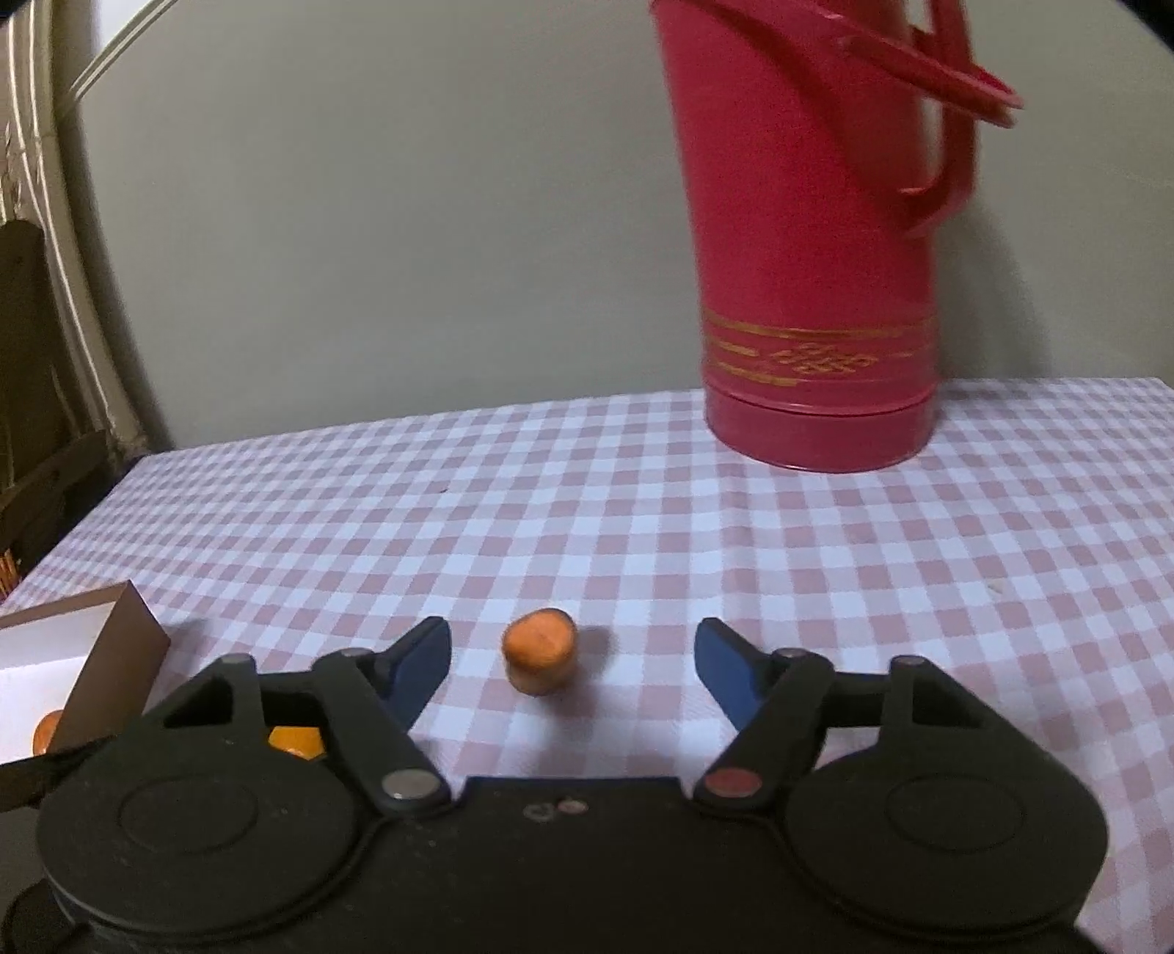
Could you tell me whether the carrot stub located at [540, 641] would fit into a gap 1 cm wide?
No
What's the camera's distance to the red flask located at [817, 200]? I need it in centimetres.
20.4 cm
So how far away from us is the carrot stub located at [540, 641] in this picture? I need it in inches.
7.2 in
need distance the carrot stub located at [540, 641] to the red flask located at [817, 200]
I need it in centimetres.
22.1 cm
